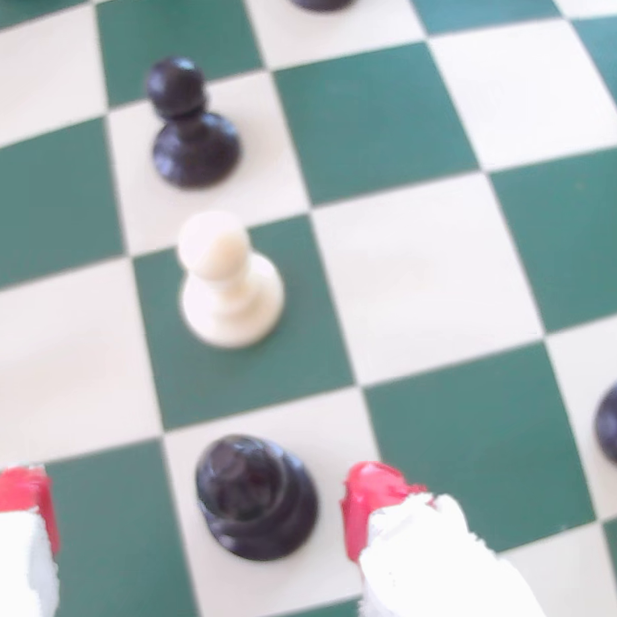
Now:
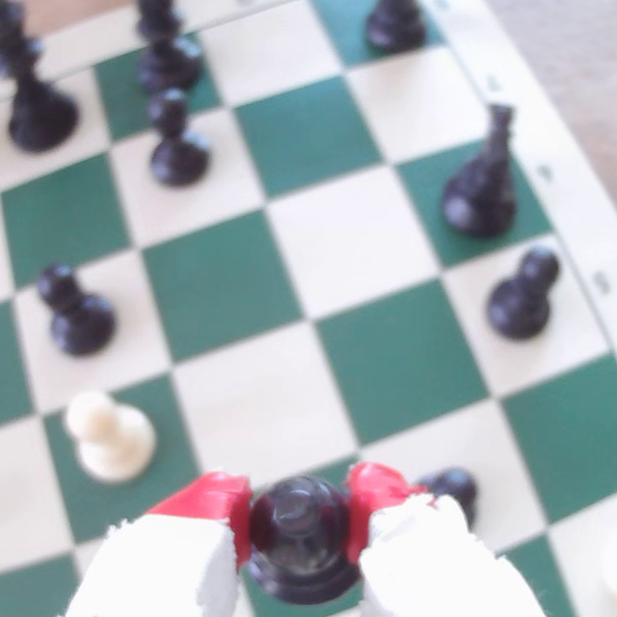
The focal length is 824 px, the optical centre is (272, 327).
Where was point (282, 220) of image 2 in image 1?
[447, 58]
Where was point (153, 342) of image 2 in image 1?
[286, 177]
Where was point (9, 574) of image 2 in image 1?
[66, 463]
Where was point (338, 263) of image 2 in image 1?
[516, 112]
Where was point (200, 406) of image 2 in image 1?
[341, 262]
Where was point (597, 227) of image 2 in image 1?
out of view
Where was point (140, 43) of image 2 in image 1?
out of view
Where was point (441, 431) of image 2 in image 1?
out of view
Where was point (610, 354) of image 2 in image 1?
out of view
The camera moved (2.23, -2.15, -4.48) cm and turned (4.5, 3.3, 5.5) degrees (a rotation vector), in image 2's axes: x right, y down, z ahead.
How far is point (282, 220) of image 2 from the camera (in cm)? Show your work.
Same point in image 1: (447, 58)
Lens distortion: too large to triangulate
Depth ≈ 22.5 cm
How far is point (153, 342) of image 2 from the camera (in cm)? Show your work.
Same point in image 1: (286, 177)
Lens distortion: small
Corrected for the turn = (286, 177) rotated by (-4.5, -3.3, -5.5) degrees = (227, 244)
Disparity in y = 244 - 342 = -98 px
Pixels from centre = 244 - 327 = -83 px
Depth = (focal length × move down - pixels from centre × move ahead) / disparity = (824 × (-2.15) - (-83) × (-4.48)) / (-98) = (-1771.6 - 371.84) / (-98) = -2143.44 / (-98) = 21.9 cm
